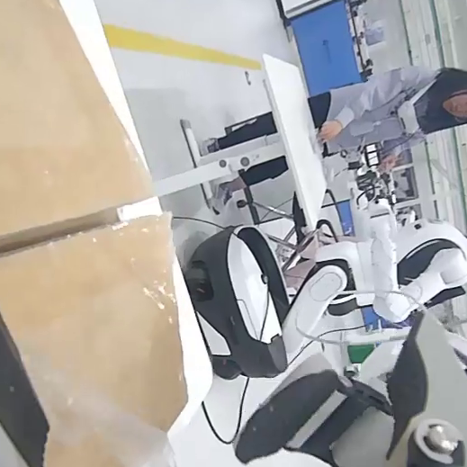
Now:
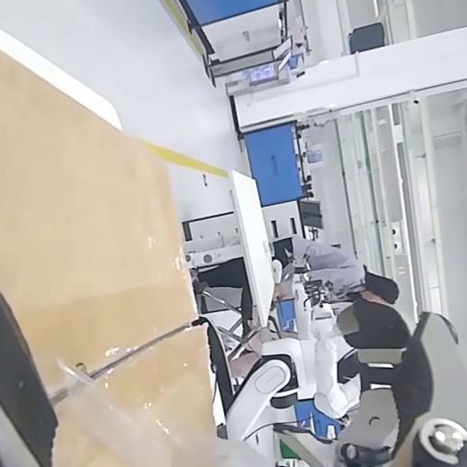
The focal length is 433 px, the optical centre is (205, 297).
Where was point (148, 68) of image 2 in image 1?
out of view
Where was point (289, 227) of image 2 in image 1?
[344, 119]
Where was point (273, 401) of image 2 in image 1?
[330, 309]
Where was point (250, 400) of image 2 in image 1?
[306, 309]
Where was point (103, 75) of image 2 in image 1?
out of view
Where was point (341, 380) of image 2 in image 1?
[402, 281]
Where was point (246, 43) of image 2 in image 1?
out of view
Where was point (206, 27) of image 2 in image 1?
out of view
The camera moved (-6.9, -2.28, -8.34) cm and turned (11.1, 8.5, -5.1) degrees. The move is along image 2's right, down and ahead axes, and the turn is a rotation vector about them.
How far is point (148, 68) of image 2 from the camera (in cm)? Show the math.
Same point in image 1: out of view, so can't triangulate
Estimated depth ≈ 308.1 cm
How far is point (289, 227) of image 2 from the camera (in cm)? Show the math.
Same point in image 1: (344, 119)
Lens distortion: small
With the camera's turn undone = (344, 119) rotated by (-11.1, -8.5, 5.1) degrees = (281, 224)
Shift in x = 281 − 289 = -8 px, too small to triangulate
Estimated depth ≈ 306.3 cm
